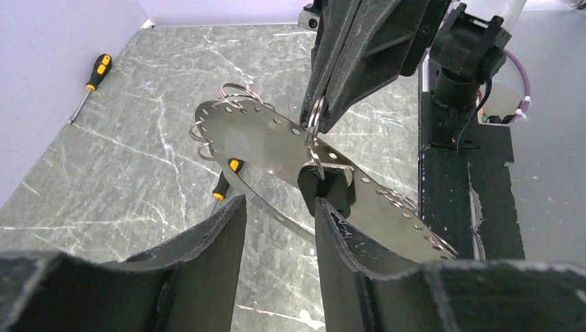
left or right for the black-headed key at pixel (325, 193)

Right

